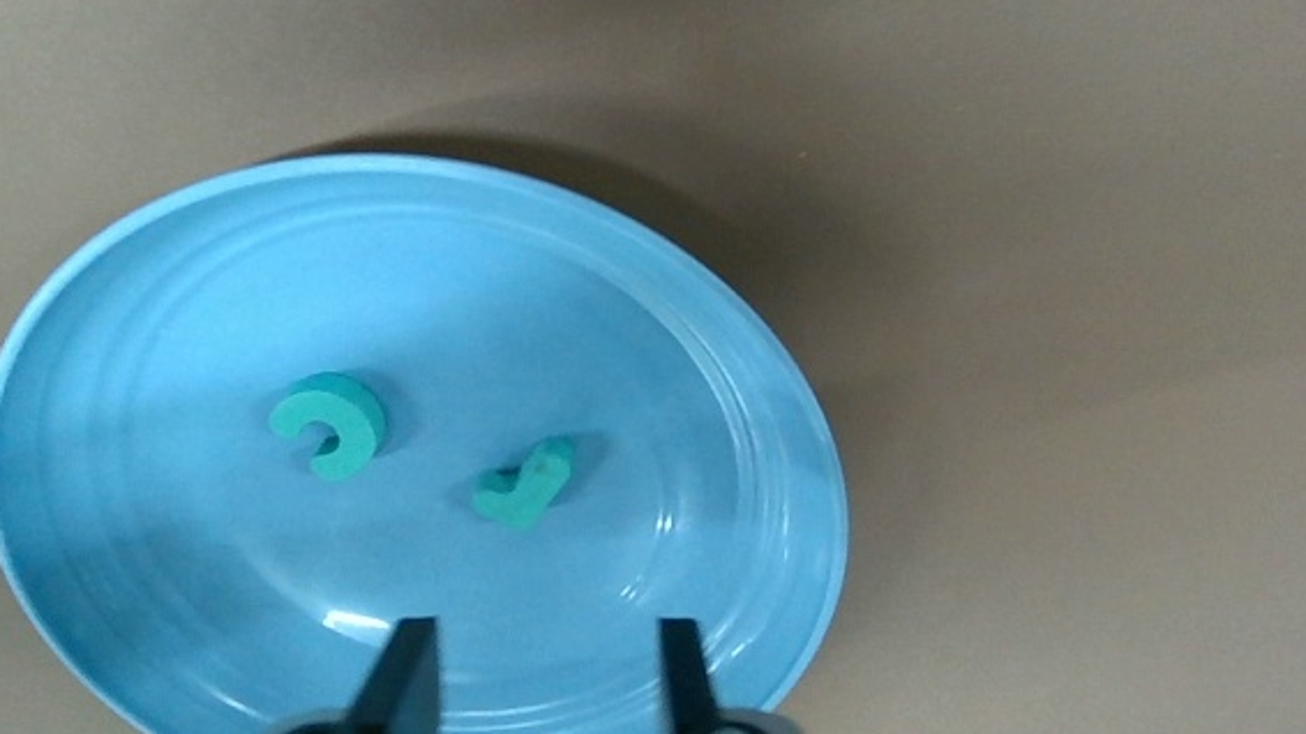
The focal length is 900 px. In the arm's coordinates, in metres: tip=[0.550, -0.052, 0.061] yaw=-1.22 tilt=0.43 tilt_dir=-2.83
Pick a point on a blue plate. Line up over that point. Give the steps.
Blue plate: pixel (222, 589)
Spot straight below the gripper: (561, 469)
Error right in the picture ≈ -0.090 m
Error up in the picture ≈ -0.037 m
Picture right, in the arm's axes = (cos(yaw), sin(yaw)) = (cos(-1.22), sin(-1.22)) = (0.344, -0.939)
Picture up, in the arm's axes = (-sin(yaw), cos(yaw)) = (0.939, 0.344)
Move = error right × picture right + error up × picture up = -0.090 × (0.344, -0.939) + (-0.037) × (0.939, 0.344) = (-0.066, 0.072) m
Goal = tip + move = (0.550, -0.052) + (-0.066, 0.072) = (0.484, 0.020) m
Length of the move = √((-0.066)² + 0.072²) = 0.098 m
Already lined up (within 0.02 m)? 0.098 ≥ 0.02, so no
